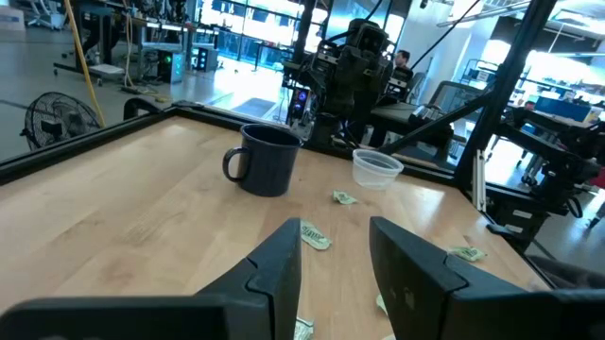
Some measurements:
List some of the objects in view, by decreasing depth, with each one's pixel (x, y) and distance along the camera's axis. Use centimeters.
black computer tower: [204, 57], 450.0 cm
black computer tower: [170, 68], 430.3 cm
black mesh office chair: [449, 96], 229.2 cm
black fan: [51, 118], 152.8 cm
clear plastic bowl: [373, 170], 62.1 cm
crumpled dollar bill: [342, 197], 55.2 cm
crumpled dollar bill: [470, 254], 47.4 cm
dark blue mug: [267, 153], 46.2 cm
crumpled dollar bill: [310, 234], 42.0 cm

